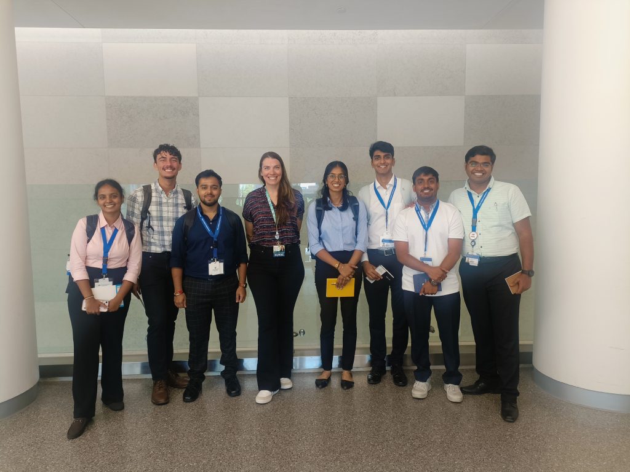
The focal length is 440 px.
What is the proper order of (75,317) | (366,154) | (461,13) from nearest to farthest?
(75,317) < (461,13) < (366,154)

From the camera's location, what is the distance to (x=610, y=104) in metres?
3.13

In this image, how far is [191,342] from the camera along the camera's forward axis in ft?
11.6

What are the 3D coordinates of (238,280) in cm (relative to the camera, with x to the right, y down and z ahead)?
(-63, 36, 358)

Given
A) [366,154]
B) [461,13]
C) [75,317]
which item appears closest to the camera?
[75,317]

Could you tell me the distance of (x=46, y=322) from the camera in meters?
4.00

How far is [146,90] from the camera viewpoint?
5.23 metres

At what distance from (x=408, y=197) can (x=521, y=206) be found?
0.88 meters

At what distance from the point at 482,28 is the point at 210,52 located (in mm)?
3162

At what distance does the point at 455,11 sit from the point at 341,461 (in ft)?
14.1

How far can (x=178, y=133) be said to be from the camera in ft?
17.4

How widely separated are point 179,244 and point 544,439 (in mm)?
2877

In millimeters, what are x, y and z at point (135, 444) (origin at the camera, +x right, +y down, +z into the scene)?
(-1194, 1382, 2906)

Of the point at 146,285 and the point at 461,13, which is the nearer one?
the point at 146,285

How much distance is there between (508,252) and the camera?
3.27 meters

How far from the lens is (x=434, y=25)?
4883 millimetres

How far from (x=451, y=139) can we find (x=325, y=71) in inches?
69.8

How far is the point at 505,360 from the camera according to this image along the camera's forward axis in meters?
3.28

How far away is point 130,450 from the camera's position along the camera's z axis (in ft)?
9.30

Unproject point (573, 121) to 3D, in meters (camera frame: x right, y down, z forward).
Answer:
(1.94, -0.86, 3.28)

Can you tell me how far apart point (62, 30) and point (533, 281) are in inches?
227

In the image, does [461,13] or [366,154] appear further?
[366,154]

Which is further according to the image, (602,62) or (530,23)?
(530,23)
